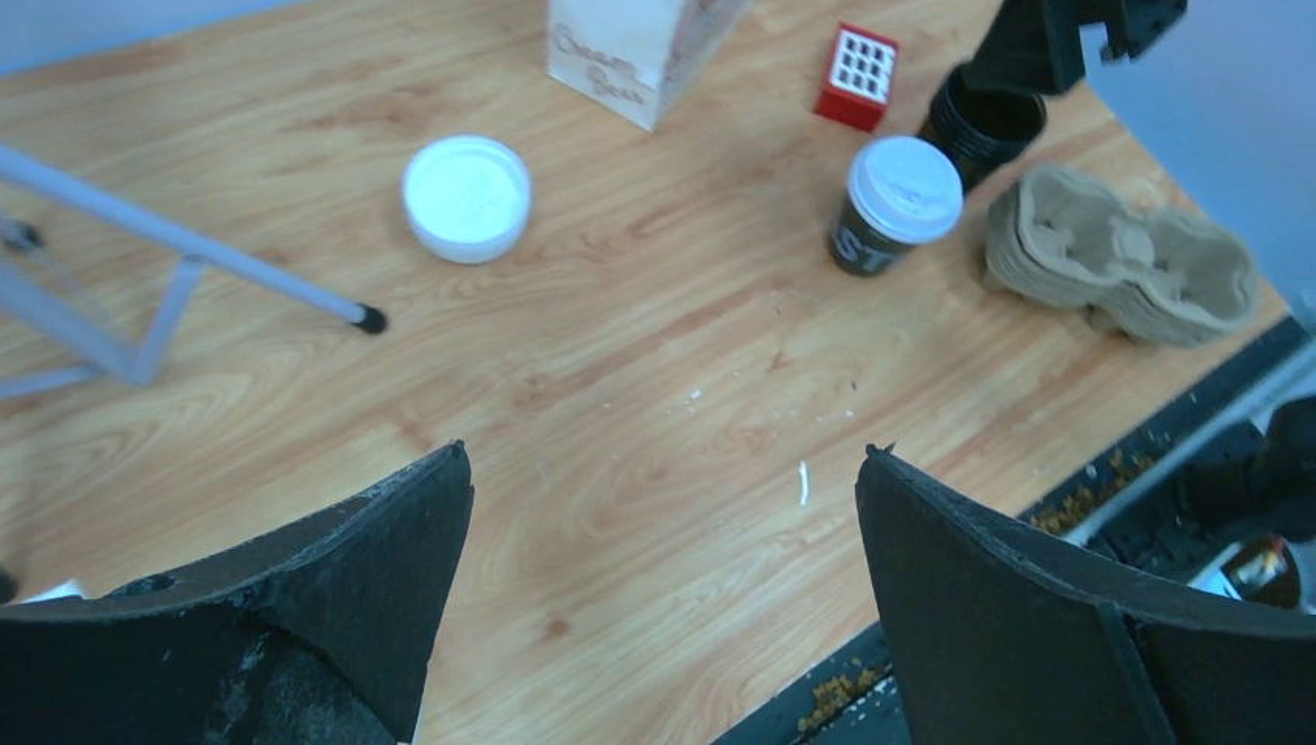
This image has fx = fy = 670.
Operator: How wide is the white lid @ (467, 177) where the fingers would close on it?
Robot: 92 mm
Operator: Where along the depth axis is the lidless black cup, counting from the camera?
Robot: 567 mm
